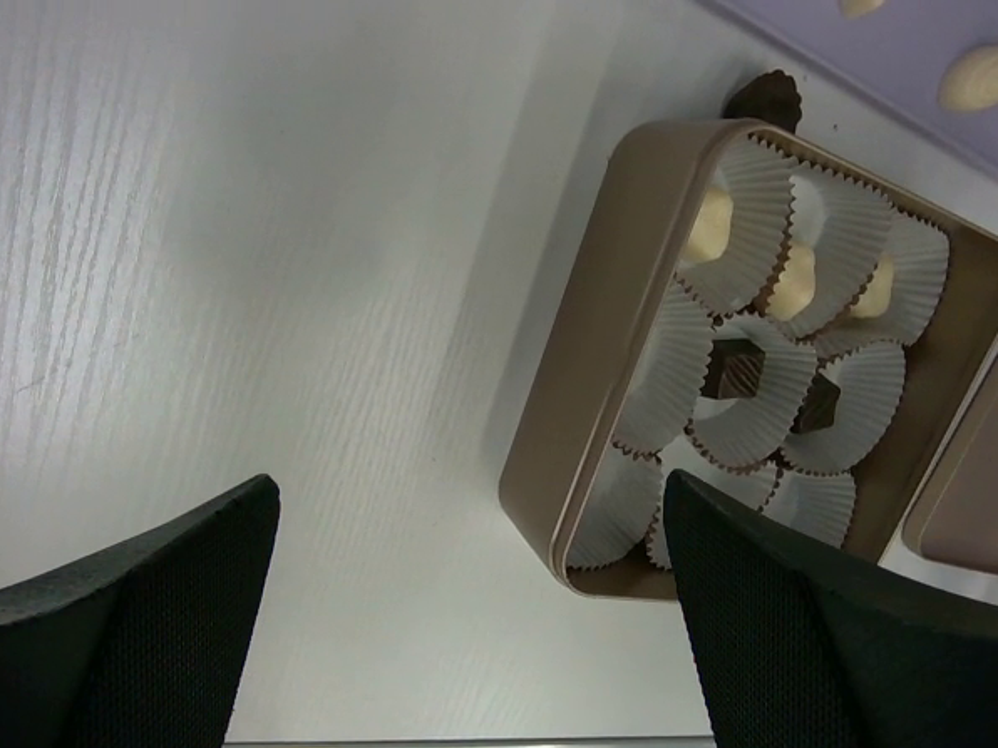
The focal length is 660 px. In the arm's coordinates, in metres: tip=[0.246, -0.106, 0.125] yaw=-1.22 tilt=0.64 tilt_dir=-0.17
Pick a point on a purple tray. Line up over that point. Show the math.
Purple tray: at (891, 54)
Spot straight below the gripper: (362, 361)
Offset right in the image ≈ 0.238 m
Offset up in the image ≈ 0.117 m
Image right, in the arm's axes = (cos(yaw), sin(yaw)) = (cos(-1.22), sin(-1.22)) = (0.344, -0.939)
Image up, in the arm's axes = (-sin(yaw), cos(yaw)) = (0.939, 0.344)
Move = offset right · image right + offset up · image up = 0.238 · (0.344, -0.939) + 0.117 · (0.939, 0.344) = (0.192, -0.183) m
Goal = tip + move = (0.246, -0.106) + (0.192, -0.183) = (0.438, -0.289) m
Distance to move = √(0.192² + (-0.183)²) = 0.265 m
Lined up already (within 0.02 m)? 0.265 ≥ 0.02, so no
